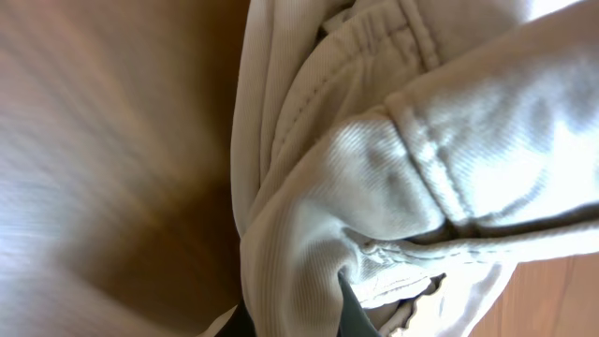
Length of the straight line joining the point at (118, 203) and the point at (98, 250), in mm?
24

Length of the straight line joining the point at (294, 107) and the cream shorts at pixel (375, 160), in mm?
43

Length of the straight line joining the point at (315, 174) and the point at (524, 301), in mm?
540

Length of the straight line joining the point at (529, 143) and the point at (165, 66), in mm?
118

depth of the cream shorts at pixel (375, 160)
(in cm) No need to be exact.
8

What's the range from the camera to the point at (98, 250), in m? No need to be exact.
0.13

